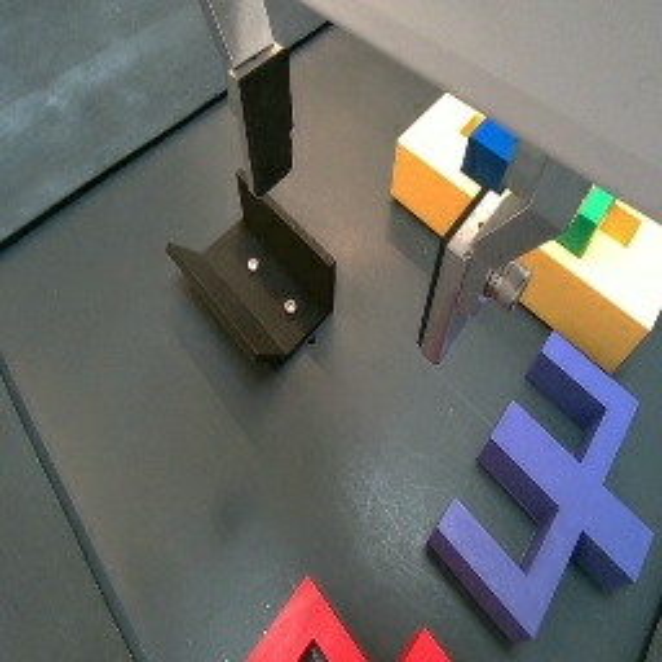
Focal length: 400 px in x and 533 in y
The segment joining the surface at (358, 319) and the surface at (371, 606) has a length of 17.0 cm.
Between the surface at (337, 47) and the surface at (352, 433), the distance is 41.4 cm.
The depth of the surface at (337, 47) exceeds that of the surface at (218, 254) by 16.3 cm.
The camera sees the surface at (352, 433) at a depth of 31.1 cm.
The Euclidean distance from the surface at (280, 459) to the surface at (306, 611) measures 8.9 cm.
